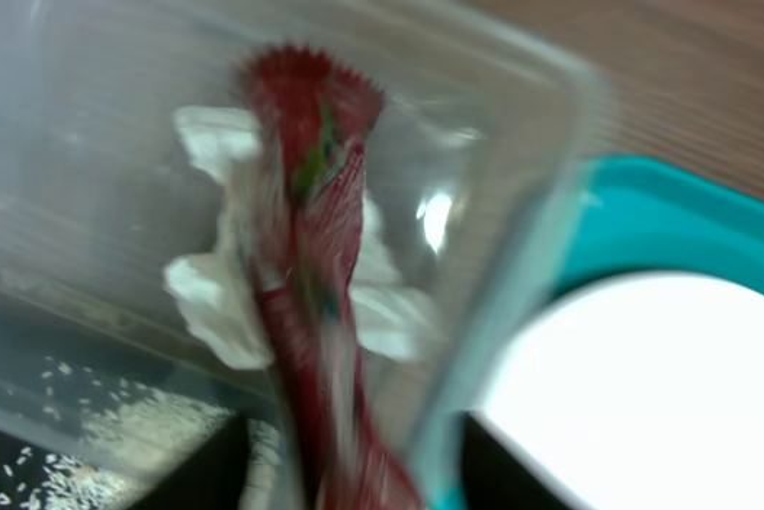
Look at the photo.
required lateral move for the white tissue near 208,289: left
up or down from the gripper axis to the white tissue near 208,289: down
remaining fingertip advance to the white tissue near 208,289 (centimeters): 11.2
